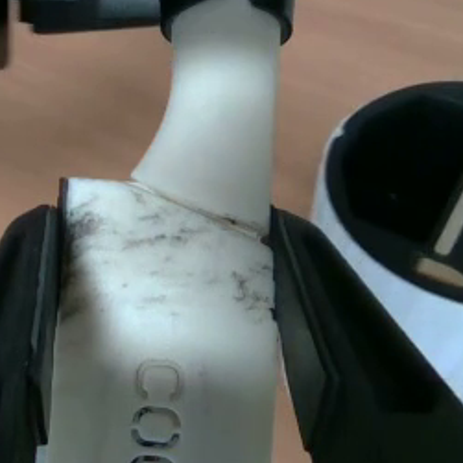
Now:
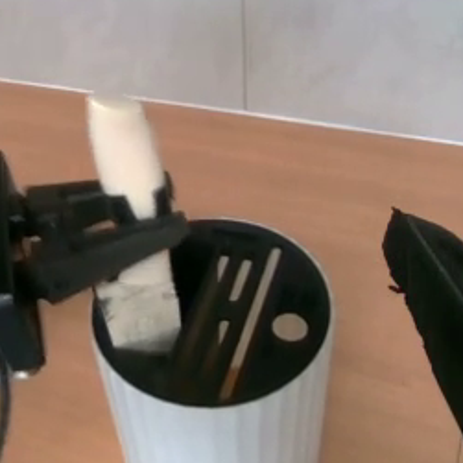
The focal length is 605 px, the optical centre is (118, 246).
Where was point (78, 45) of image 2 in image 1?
out of view
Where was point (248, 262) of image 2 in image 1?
out of view
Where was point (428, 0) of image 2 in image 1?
out of view
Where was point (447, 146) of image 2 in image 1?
out of view
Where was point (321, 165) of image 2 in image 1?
out of view
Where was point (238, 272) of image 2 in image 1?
out of view
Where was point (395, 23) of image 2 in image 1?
out of view
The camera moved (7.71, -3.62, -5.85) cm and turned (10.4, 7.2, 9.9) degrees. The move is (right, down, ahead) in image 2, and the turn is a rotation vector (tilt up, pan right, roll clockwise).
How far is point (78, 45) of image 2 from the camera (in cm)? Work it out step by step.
Same point in image 1: out of view, so can't triangulate
Depth by eye ≈ 89.4 cm
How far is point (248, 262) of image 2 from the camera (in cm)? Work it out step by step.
Same point in image 1: out of view, so can't triangulate
Depth by eye ≈ 38.2 cm
